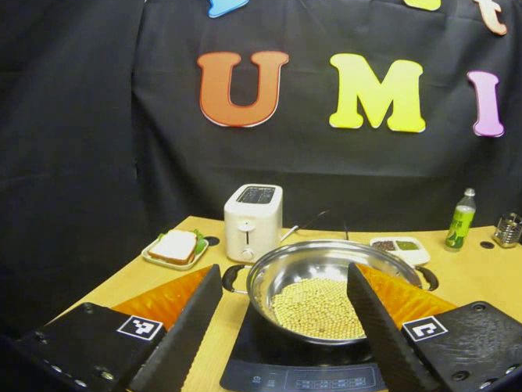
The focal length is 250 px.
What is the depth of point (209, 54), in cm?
74.6
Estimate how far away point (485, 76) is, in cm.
68.2
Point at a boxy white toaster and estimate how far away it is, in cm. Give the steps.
Location: (253, 206)
Endpoints: (224, 223), (280, 223)
Span in pixels = 280 - 224 = 56 px
Actual span ≈ 12.0 cm
Depth = focal length × actual span / span in pixels = 250 × 12.0 / 56 = 53.6 cm
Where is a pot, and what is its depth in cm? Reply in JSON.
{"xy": [298, 261], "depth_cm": 39.6}
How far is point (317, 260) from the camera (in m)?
0.406
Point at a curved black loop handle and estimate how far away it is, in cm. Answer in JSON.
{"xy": [427, 273], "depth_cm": 43.0}
